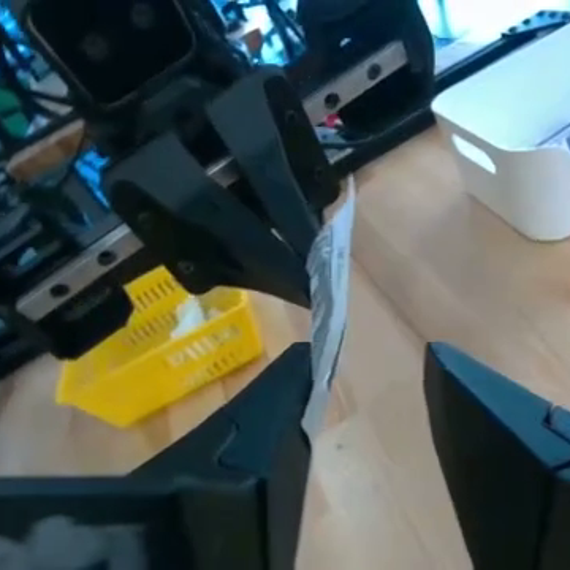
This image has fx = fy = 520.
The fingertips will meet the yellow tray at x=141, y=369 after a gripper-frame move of 14 cm to the left, 13 cm down and 22 cm forward.
